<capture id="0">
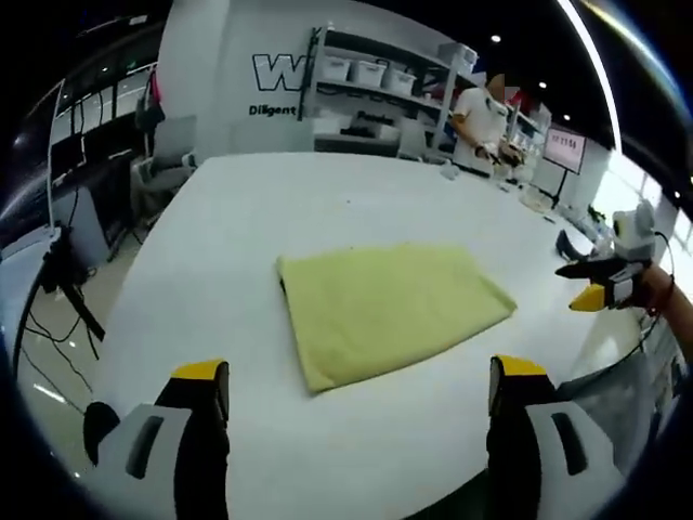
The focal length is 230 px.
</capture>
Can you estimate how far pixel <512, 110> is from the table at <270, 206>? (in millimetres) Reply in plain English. Just about 4045mm.
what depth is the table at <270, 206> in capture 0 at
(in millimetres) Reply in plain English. That's 497mm.
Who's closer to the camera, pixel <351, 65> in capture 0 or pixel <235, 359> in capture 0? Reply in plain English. It looks like pixel <235, 359> in capture 0 is nearer.
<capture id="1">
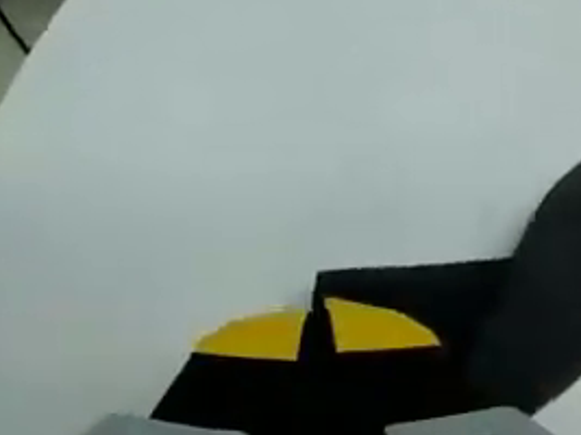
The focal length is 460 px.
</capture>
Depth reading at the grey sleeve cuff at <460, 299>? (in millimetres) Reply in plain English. Close to 143mm.
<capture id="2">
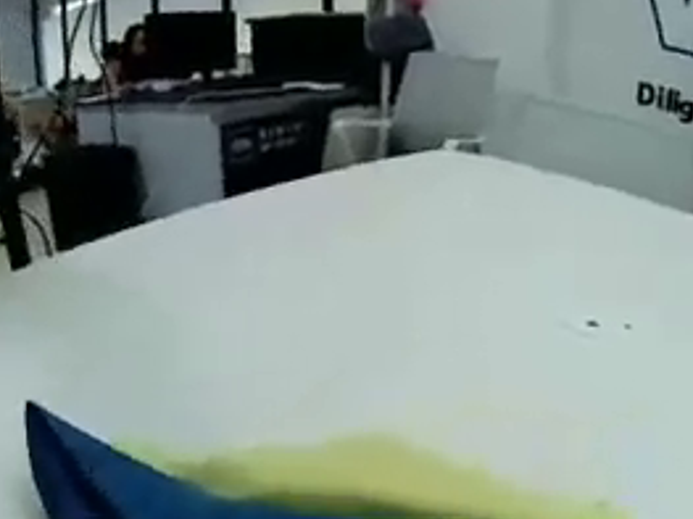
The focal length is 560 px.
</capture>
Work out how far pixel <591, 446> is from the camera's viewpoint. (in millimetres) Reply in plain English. Estimated at 283mm.
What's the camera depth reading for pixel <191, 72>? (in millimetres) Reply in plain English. About 2798mm.
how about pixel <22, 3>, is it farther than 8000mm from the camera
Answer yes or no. no
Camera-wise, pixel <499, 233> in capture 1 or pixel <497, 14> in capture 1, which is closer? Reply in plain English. Should be pixel <499, 233> in capture 1.
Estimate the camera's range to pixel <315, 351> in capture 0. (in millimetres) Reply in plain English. 238mm or so.
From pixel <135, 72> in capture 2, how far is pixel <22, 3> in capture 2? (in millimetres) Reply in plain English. Best guess: 4075mm.
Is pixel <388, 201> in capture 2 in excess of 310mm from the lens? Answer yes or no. yes
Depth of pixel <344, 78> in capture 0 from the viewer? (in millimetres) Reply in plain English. It's about 1654mm away.
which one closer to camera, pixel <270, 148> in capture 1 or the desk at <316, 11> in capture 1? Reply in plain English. It looks like pixel <270, 148> in capture 1 is nearer.
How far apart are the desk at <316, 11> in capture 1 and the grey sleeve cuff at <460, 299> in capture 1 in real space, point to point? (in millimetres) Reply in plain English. Around 186mm, point to point.
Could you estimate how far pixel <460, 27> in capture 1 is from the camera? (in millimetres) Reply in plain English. I'd estimate 244mm.
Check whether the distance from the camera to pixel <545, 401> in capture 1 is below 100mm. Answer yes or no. no
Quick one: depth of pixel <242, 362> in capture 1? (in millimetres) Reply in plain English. That's 91mm.
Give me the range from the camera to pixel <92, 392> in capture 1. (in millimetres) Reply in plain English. About 135mm from the camera.
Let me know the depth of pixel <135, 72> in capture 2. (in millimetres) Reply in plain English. About 2780mm.
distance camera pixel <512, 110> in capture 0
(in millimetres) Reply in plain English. Approximately 2405mm.
